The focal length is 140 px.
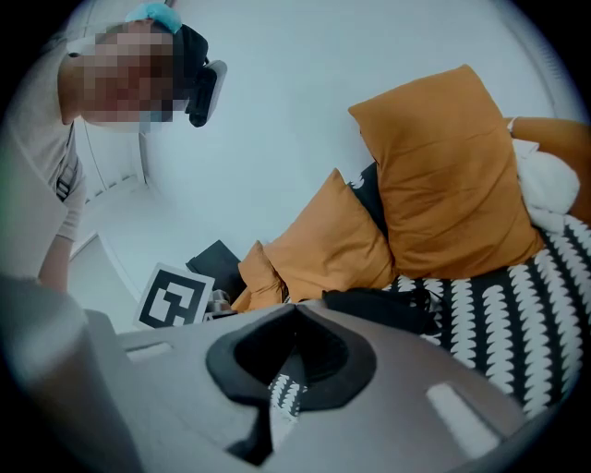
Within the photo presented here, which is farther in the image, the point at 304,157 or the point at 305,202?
the point at 305,202

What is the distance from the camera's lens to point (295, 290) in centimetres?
57.2

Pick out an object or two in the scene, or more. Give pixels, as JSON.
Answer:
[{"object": "backpack", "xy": [387, 307]}]

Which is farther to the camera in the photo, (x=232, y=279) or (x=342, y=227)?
(x=232, y=279)

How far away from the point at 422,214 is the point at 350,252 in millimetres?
218

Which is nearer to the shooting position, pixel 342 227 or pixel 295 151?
pixel 342 227

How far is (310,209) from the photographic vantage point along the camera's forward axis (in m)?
0.456

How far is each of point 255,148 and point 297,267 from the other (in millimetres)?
571

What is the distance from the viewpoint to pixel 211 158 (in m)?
0.731

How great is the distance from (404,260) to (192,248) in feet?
6.952

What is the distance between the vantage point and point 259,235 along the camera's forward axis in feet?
3.001

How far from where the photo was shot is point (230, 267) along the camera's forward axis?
1235 mm

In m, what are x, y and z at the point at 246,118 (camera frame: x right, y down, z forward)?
(-0.229, -0.541, 0.503)

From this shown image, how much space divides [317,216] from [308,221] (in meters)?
0.035

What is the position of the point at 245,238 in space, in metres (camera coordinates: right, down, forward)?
(-0.388, 0.013, 1.021)

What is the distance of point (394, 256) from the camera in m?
0.343

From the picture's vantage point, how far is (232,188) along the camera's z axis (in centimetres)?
79.2

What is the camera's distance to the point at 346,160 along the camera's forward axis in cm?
44.8
